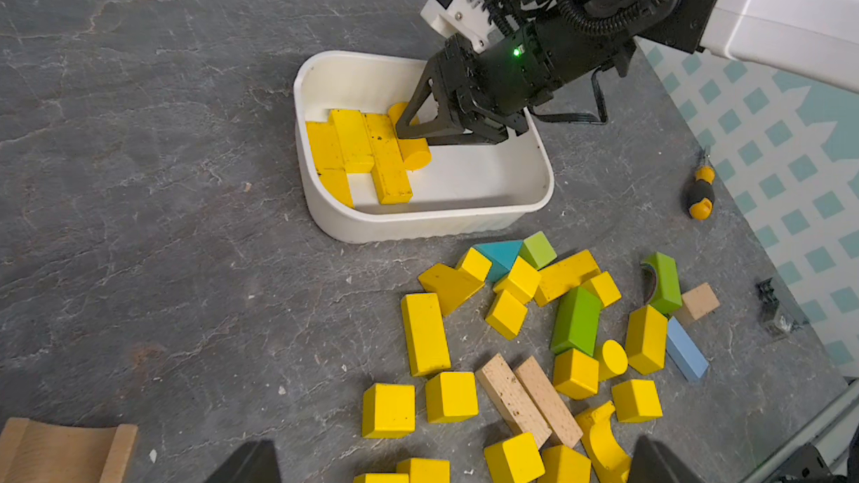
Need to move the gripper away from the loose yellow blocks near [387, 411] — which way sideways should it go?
right
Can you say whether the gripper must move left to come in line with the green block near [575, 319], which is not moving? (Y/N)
N
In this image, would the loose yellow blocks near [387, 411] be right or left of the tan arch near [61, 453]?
right
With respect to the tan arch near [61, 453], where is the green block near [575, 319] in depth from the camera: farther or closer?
farther
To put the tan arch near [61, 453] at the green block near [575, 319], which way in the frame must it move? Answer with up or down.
up
